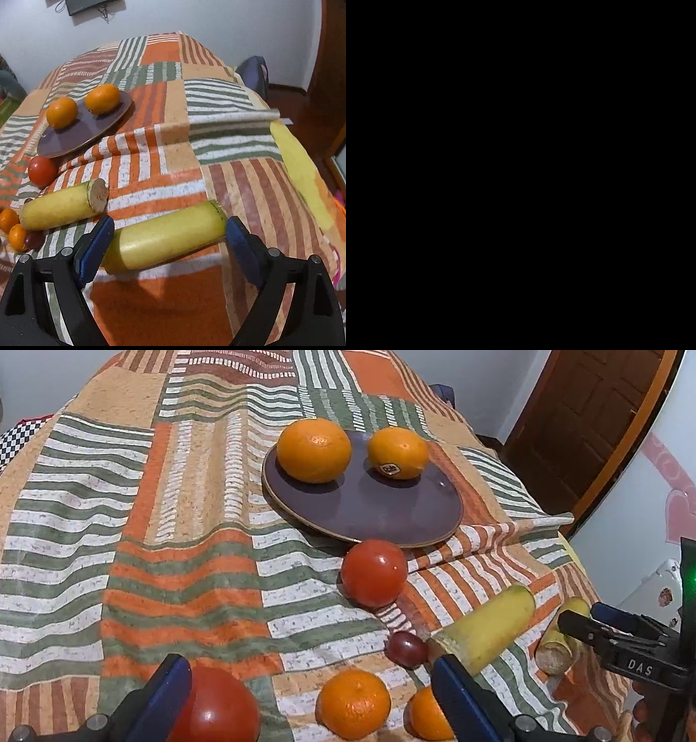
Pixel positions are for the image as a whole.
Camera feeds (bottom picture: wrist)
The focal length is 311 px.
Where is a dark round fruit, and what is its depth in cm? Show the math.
Location: (406, 648)
Endpoints: (399, 666), (414, 634)
Size in the image = sqrt((414 - 399)**2 + (666 - 634)**2) = 35 px
Actual size ~ 2.2 cm
Depth = focal length * actual size / size in the image = 311 * 2.2 / 35 = 19.5 cm
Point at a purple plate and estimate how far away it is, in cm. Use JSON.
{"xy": [362, 513], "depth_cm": 27.1}
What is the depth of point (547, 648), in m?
0.190
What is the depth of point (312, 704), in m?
0.162
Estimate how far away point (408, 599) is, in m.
0.218
